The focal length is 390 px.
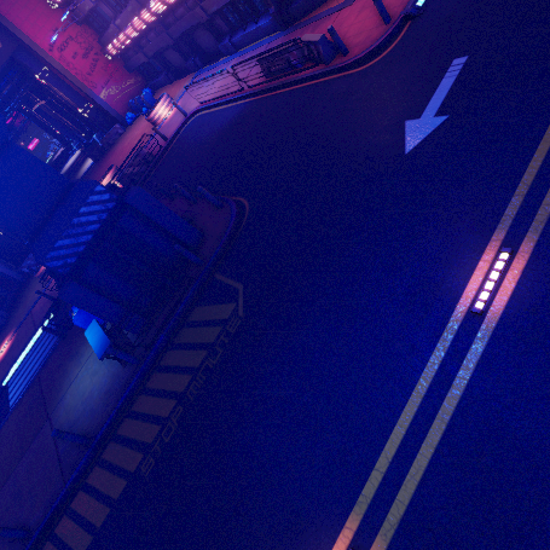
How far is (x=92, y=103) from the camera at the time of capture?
3323cm

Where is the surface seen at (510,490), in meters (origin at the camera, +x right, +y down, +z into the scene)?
(2.87, 2.62, 4.82)

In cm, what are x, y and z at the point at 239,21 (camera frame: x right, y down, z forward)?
(-189, -1364, 2051)

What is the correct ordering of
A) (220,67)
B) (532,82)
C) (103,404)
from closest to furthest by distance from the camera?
1. (532,82)
2. (103,404)
3. (220,67)

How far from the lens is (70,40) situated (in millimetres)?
29797

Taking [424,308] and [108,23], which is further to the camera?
[108,23]

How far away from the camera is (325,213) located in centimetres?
984

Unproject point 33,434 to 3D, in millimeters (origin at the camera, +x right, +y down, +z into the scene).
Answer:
(-8894, 5847, 14127)

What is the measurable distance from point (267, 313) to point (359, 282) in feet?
8.13

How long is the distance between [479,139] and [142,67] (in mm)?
32044

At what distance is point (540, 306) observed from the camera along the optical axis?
18.4 feet

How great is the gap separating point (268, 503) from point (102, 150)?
35.0 m

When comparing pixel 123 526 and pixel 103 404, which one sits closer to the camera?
pixel 123 526

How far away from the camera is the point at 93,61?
31.0m

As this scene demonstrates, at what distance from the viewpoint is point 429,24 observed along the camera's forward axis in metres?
11.1

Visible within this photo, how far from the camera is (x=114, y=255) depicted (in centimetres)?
1164

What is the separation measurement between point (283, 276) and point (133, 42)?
2728 centimetres

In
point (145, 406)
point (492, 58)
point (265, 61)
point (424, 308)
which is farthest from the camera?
point (265, 61)

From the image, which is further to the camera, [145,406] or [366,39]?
[366,39]

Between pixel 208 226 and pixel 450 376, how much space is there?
9.49m

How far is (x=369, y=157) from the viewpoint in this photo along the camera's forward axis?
32.3 feet

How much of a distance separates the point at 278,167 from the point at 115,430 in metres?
9.42

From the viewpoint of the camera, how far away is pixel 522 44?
27.5ft
